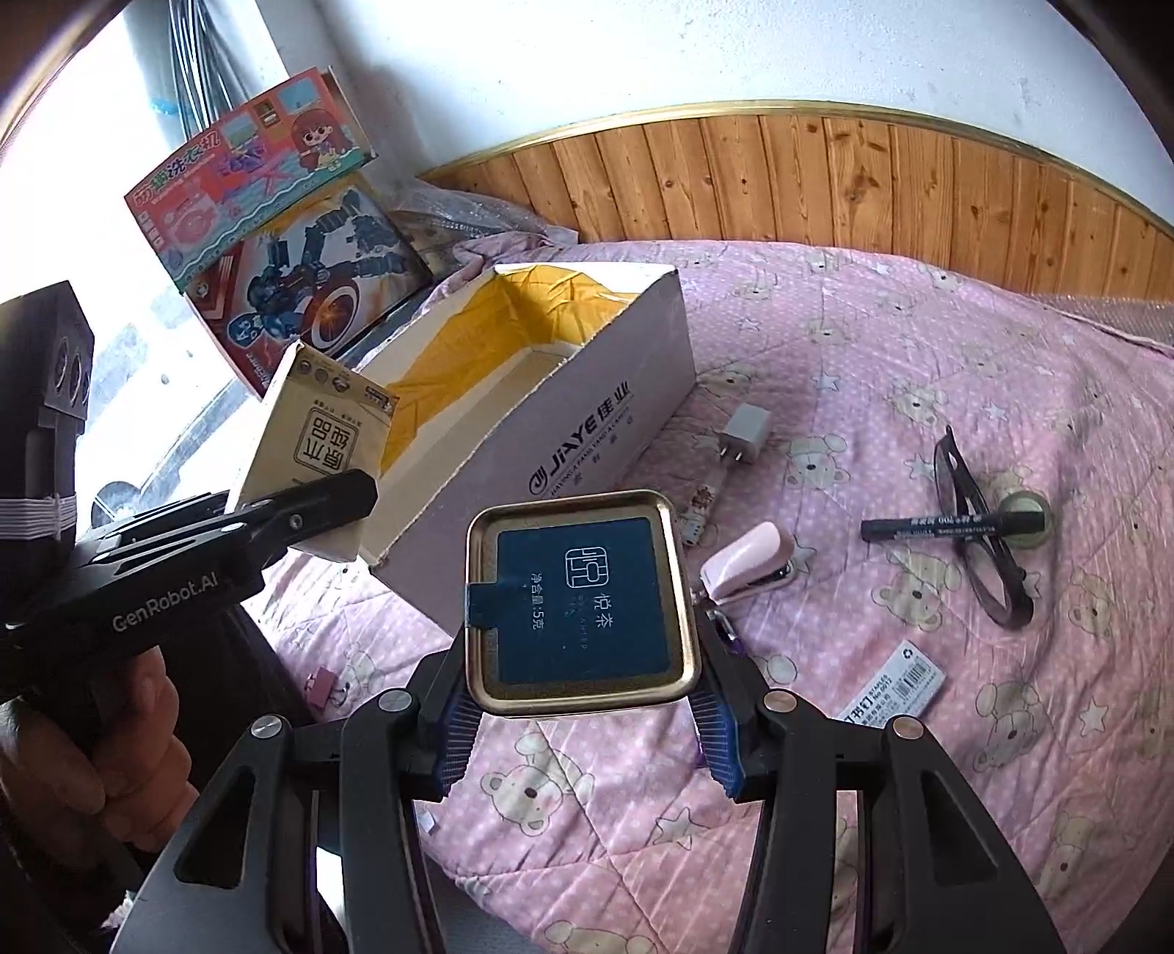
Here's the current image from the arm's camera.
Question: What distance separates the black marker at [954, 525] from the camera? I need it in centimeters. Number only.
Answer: 21.2

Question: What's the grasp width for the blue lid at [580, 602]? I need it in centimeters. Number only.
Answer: 4.7

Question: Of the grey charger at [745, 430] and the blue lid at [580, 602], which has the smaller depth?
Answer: blue lid

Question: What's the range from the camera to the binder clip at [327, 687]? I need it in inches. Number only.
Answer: 11.9

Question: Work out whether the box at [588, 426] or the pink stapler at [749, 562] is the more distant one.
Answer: box

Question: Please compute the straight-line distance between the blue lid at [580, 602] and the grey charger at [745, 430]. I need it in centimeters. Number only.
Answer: 27.3

